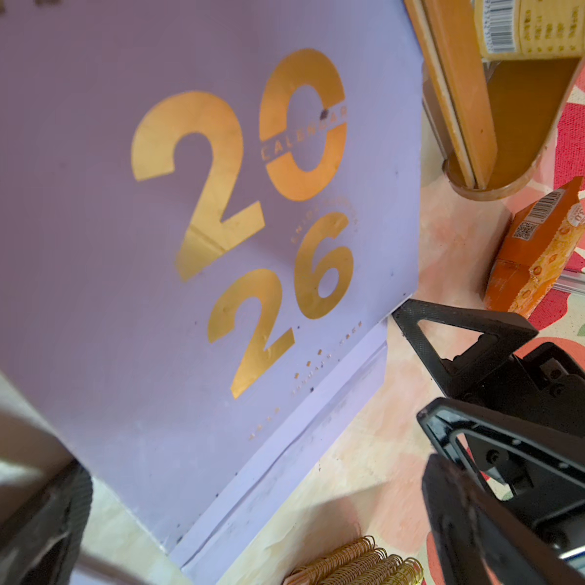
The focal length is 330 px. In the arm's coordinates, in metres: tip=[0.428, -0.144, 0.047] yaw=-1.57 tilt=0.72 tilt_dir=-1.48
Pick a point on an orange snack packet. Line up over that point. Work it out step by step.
Orange snack packet: at (548, 226)
Where the gripper would land: (195, 410)
Error right in the image ≈ 0.337 m
Error up in the image ≈ 0.014 m
Image right, in the arm's axes = (cos(yaw), sin(yaw)) = (cos(-1.57), sin(-1.57)) = (0.001, -1.000)
Image up, in the arm's axes = (-sin(yaw), cos(yaw)) = (1.000, 0.001)
Move = error right × image right + error up × image up = 0.337 × (0.001, -1.000) + 0.014 × (1.000, 0.001) = (0.014, -0.337) m
New position = tip + move = (0.428, -0.144) + (0.014, -0.337) = (0.442, -0.481) m
Length of the move = √(0.014² + (-0.337)²) = 0.337 m
Lined up to begin with (within 0.02 m)? 0.337 ≥ 0.02, so no
